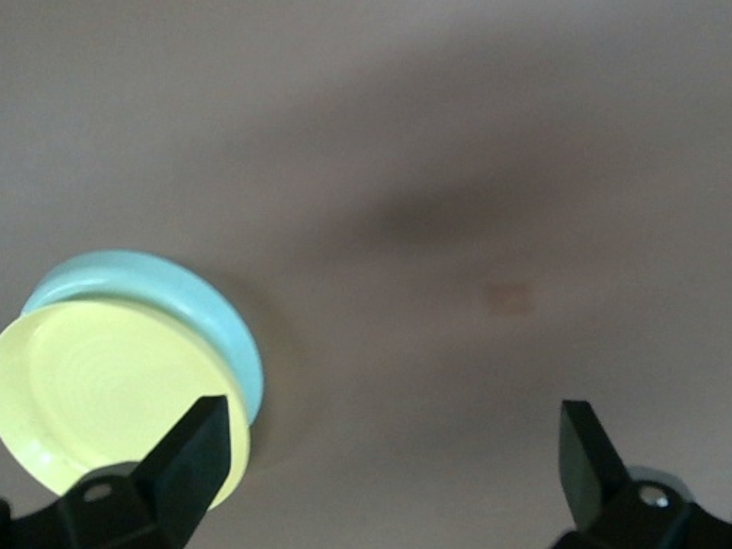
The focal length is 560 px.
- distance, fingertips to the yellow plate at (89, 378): 328 mm
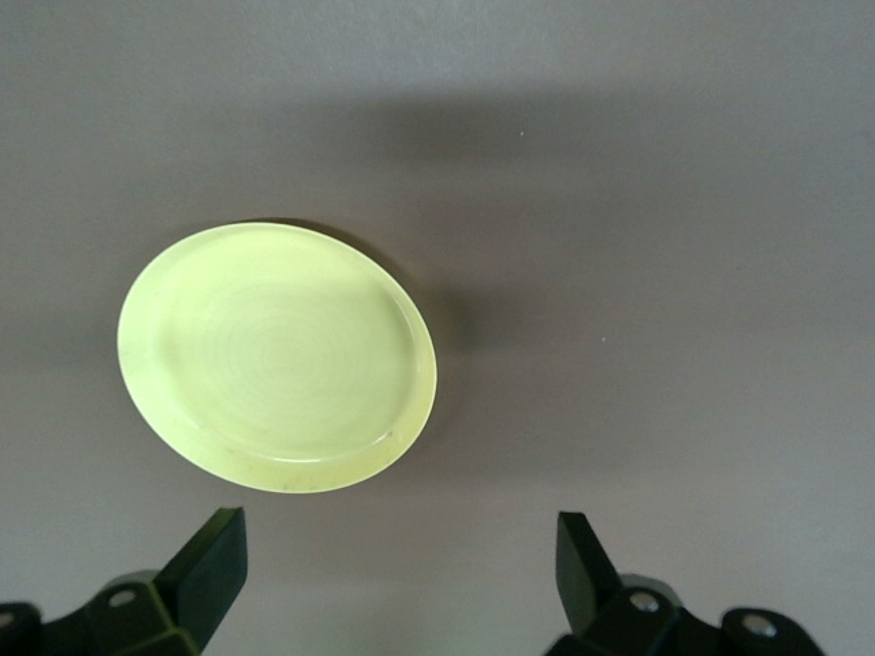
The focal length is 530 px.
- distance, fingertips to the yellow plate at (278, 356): 189 mm
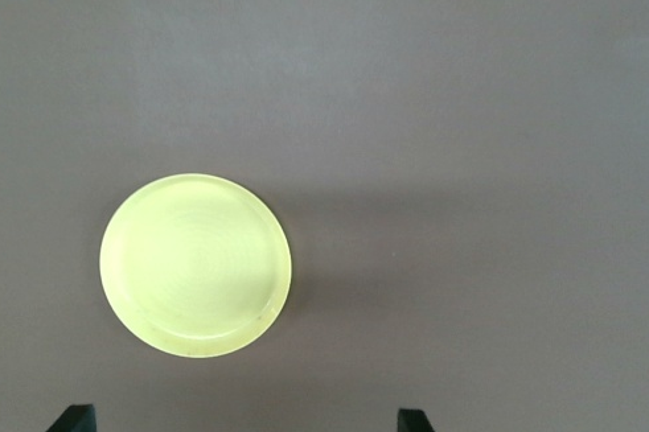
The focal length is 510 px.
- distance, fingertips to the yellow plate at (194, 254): 354 mm
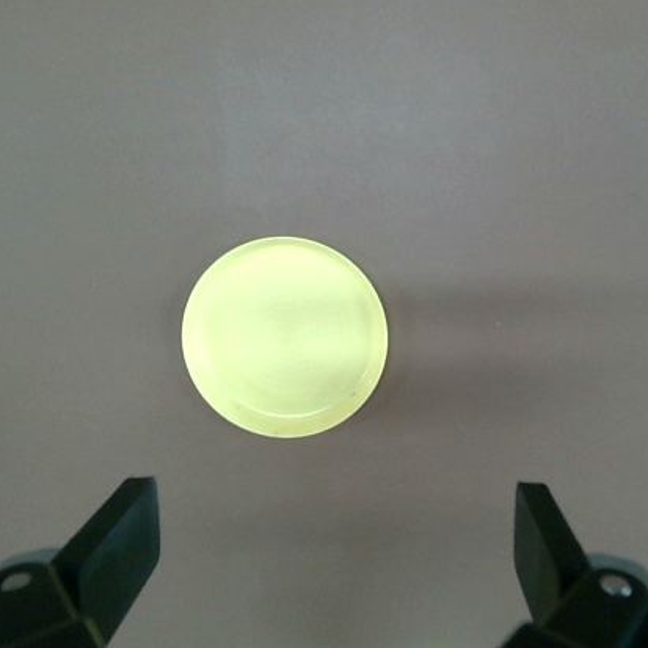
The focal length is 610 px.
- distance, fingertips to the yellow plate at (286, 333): 403 mm
